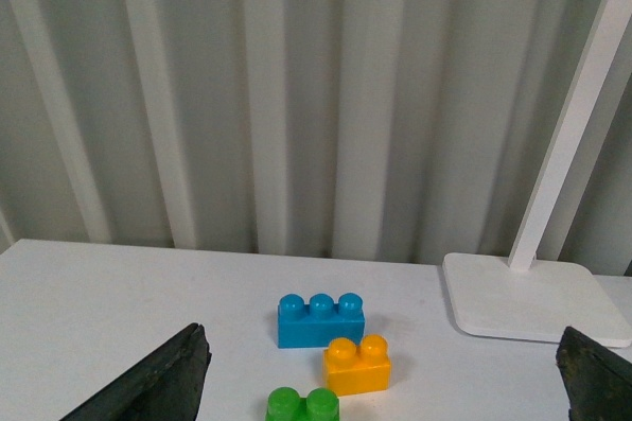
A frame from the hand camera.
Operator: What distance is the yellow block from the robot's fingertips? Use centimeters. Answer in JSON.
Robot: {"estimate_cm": 32.4}
